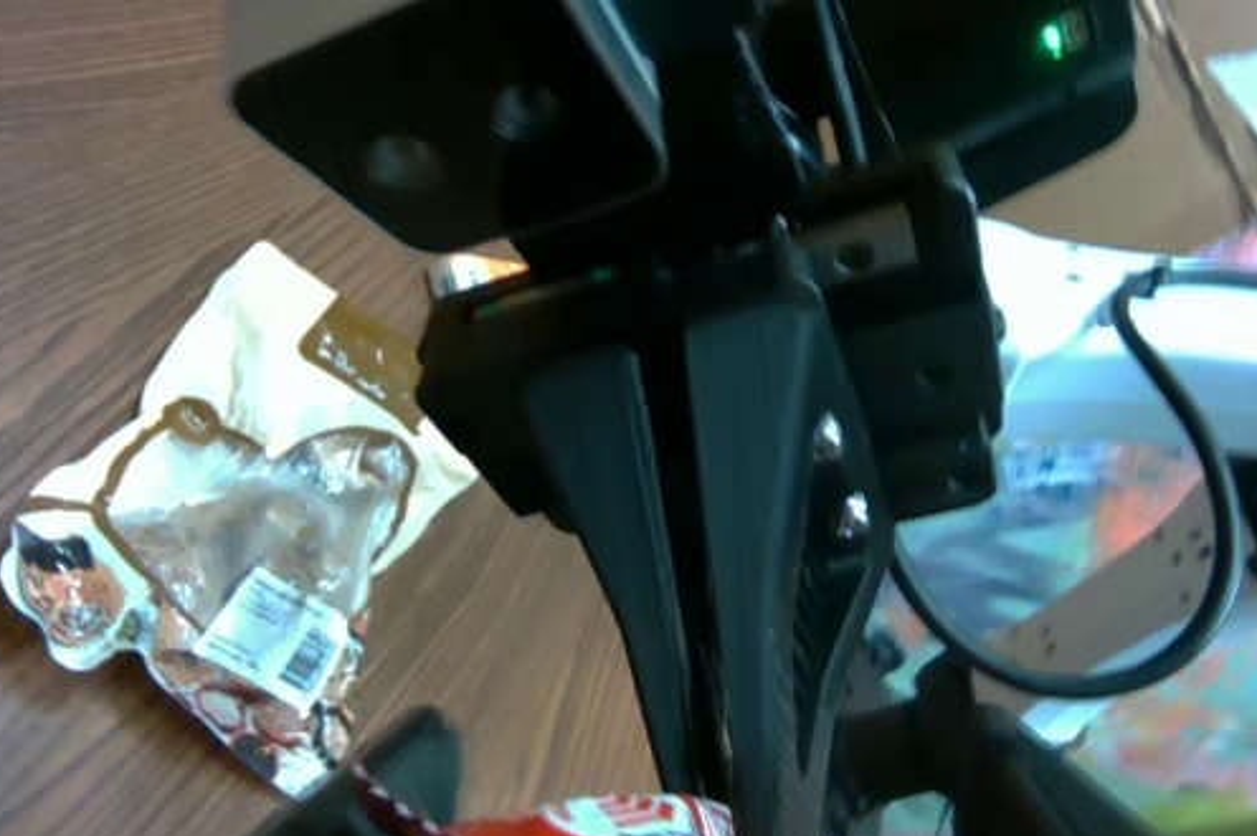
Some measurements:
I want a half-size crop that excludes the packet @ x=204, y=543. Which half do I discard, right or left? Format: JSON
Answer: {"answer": "left"}
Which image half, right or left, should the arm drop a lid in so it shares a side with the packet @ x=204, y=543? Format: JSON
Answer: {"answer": "left"}
